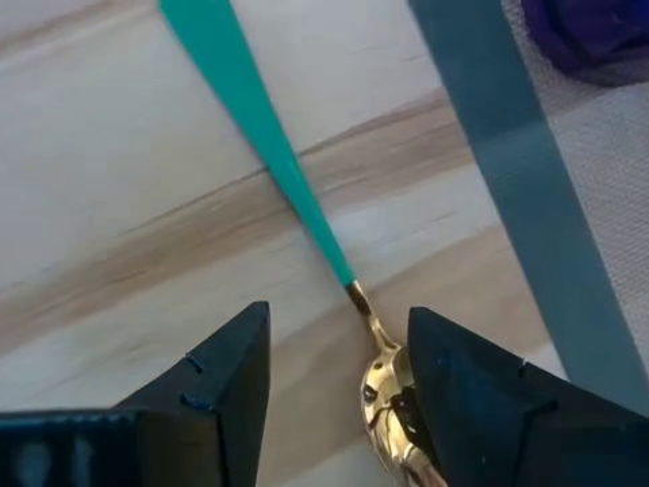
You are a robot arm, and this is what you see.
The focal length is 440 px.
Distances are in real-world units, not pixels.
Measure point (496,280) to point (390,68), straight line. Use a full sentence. Going straight from point (496,280) to point (390,68) covers 72 millimetres.
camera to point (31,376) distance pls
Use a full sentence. The estimated depth of point (31,376) from the camera is 113 millimetres.
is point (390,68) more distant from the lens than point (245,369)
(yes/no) Yes
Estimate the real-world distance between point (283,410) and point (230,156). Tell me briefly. Straight-line distance, point (283,410) to point (230,156): 75 millimetres.
